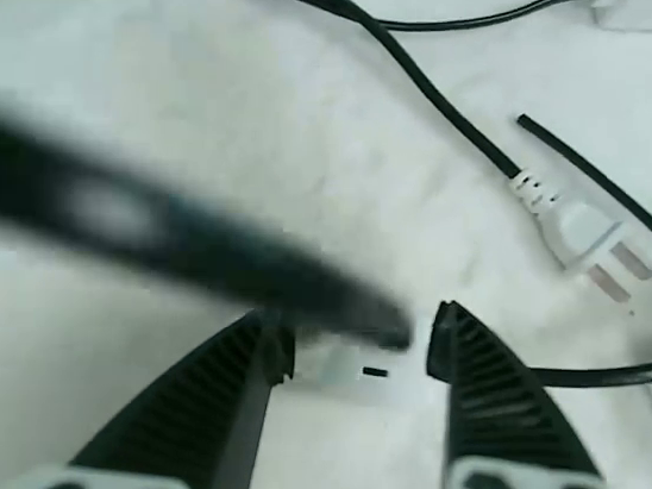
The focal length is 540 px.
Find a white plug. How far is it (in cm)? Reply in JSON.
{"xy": [584, 238], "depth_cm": 17.1}
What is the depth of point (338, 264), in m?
0.170
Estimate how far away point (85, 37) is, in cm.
18.6
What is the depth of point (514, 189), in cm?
18.0
